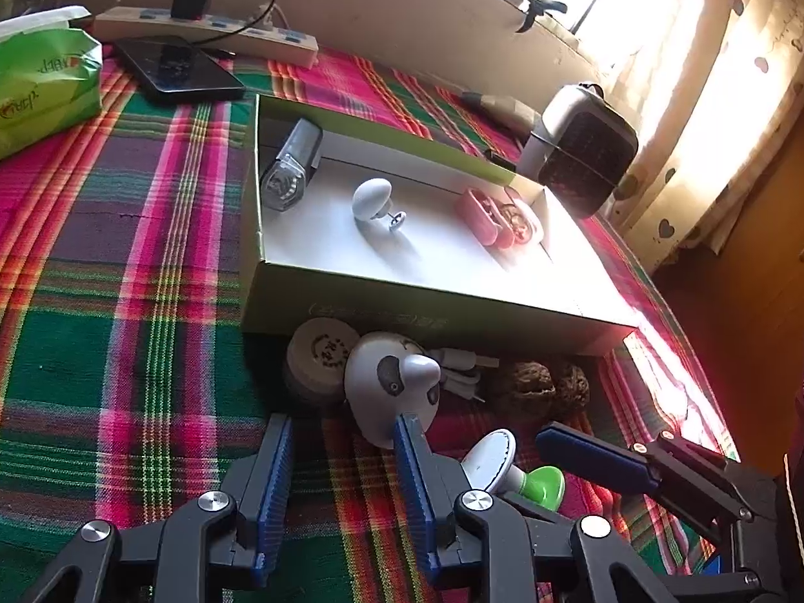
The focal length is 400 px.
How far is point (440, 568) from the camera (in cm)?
6.5
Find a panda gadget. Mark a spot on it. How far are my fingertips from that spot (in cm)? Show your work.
Where the fingertips would meet: pixel (342, 428), depth ≈ 13.1 cm
Panda gadget: pixel (392, 385), depth ≈ 12.7 cm
Forward = object depth − fingertip depth = 12.7 − 13.1 = -0.4 cm
Right of the fingertips ≈ 1.6 cm
Down from the fingertips ≈ -1.5 cm
Total distance = √(forward² + right² + down²) = √((-0.4)² + 1.6² + (-1.5)²) = 2.2 cm
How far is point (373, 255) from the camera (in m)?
0.201
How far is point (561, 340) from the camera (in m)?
0.195
